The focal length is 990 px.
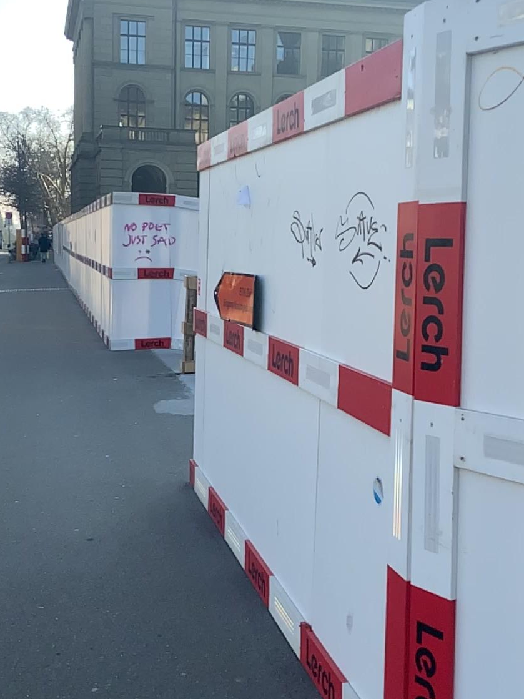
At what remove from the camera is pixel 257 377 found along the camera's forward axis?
439 cm

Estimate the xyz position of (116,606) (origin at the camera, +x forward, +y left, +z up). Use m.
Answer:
(4.13, 0.60, -1.07)

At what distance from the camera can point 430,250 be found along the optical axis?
8.26ft

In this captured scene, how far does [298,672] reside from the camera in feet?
11.5

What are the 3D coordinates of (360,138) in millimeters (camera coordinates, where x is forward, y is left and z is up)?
(3104, -308, 662)

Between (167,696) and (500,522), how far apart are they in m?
1.51

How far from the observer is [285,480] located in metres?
3.94

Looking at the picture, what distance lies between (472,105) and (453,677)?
1432 mm

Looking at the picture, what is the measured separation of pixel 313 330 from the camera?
356 cm

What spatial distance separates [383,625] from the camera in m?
2.70

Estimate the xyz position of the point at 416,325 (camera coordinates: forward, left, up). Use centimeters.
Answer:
(257, -40, 6)

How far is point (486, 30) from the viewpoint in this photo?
2.28m

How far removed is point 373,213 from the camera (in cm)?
300

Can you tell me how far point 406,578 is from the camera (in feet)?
8.61
